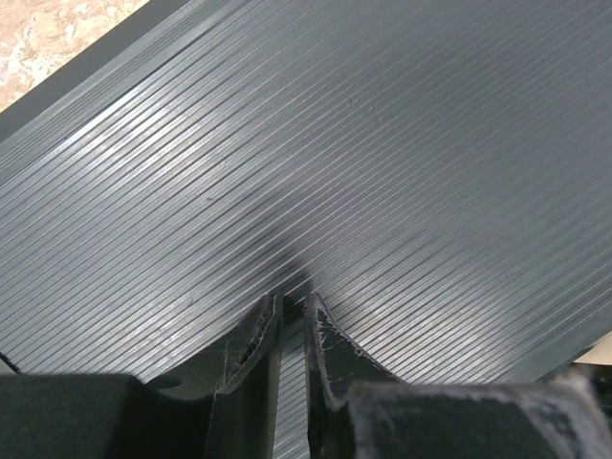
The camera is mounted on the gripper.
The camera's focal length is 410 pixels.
Input: Measure how far the case at x=382, y=154 is from the gripper's fingertips. [inches] Return JSON.
Output: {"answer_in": 2.4}
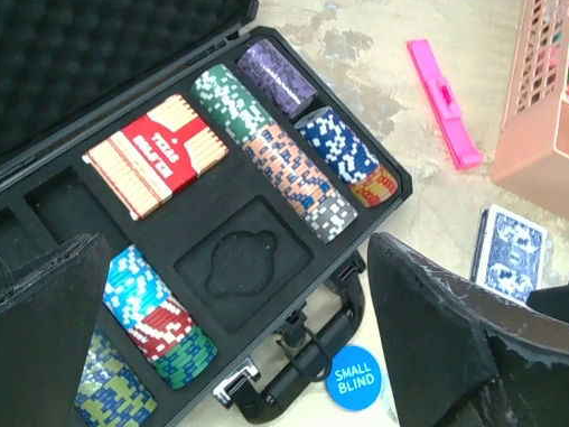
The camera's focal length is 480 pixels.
Input: Measure how far the red deck at x=158, y=152 is from the gripper's fingertips. [inches] Return JSON.
Output: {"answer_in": 9.4}
